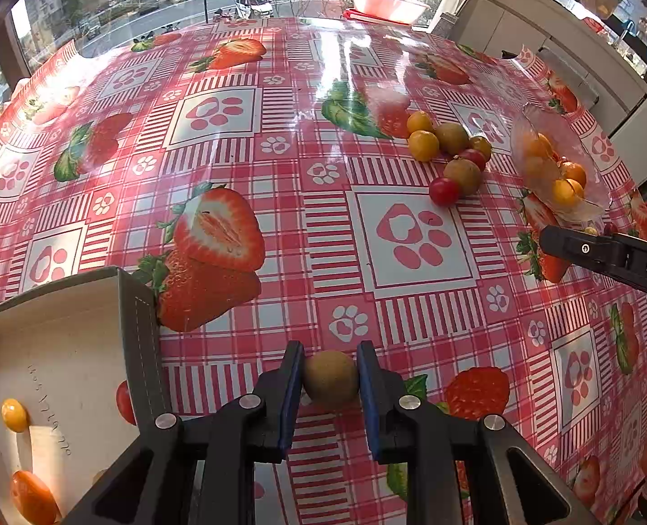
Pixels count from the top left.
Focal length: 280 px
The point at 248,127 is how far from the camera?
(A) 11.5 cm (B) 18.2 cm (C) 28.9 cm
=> (B)
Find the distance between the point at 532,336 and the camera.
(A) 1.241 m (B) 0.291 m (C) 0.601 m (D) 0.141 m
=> (D)
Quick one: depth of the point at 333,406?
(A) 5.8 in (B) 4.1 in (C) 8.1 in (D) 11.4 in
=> (B)
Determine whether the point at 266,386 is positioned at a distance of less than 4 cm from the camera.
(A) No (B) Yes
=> (A)
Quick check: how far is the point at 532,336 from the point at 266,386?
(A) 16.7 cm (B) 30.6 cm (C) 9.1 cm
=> (A)
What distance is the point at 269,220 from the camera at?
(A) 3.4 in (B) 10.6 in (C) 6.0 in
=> (C)
